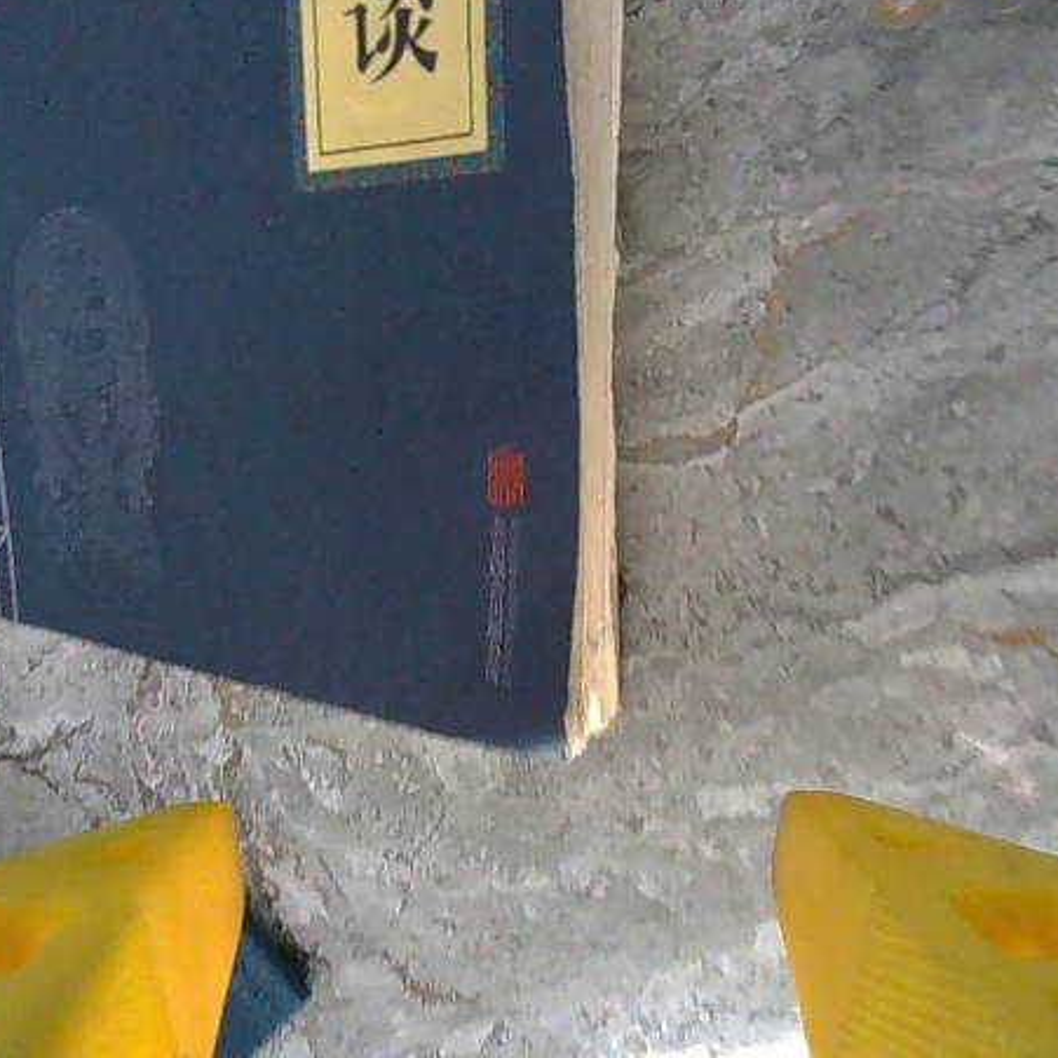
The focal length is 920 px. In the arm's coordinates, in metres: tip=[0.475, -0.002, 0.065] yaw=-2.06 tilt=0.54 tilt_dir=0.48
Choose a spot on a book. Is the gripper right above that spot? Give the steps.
Book: pixel (285, 331)
Going straight down, the gripper lands at: (629, 713)
Gap right in the picture ≈ -0.050 m
Gap up in the picture ≈ 0.054 m
Picture right, in the arm's axes = (cos(yaw), sin(yaw)) = (cos(-2.06), sin(-2.06)) = (-0.470, -0.883)
Picture up, in the arm's axes = (-sin(yaw), cos(yaw)) = (0.883, -0.470)
Move = gap right * picture right + gap up * picture up = -0.050 * (-0.470, -0.883) + 0.054 * (0.883, -0.470) = (0.071, 0.019) m
Goal = tip + move = (0.475, -0.002) + (0.071, 0.019) = (0.546, 0.017) m
Distance to move = sqrt(0.071^2 + 0.019^2) = 0.073 m
Lined up (within 0.02 m)? 0.073 >= 0.02, so no
